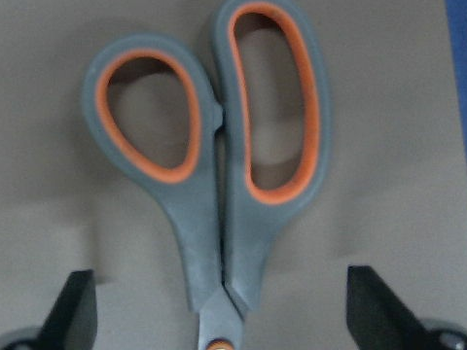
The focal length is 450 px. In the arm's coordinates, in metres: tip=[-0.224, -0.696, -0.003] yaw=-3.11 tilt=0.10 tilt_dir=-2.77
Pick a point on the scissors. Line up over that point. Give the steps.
Scissors: pixel (223, 257)
Spot straight below the gripper: (219, 282)
Offset right in the image ≈ 0.000 m
Offset up in the image ≈ 0.013 m
Image right, in the arm's axes = (cos(yaw), sin(yaw)) = (cos(-3.11), sin(-3.11)) = (-1.000, -0.032)
Image up, in the arm's axes = (-sin(yaw), cos(yaw)) = (0.032, -1.000)
Move = offset right × image right + offset up × image up = 0.000 × (-1.000, -0.032) + 0.013 × (0.032, -1.000) = (0.000, -0.013) m
Target = tip + move = (-0.224, -0.696) + (0.000, -0.013) = (-0.224, -0.709) m
Length of the move = √(0.000² + (-0.013)²) = 0.013 m
Lined up before moving (within 0.02 m)? 0.013 < 0.02, so yes
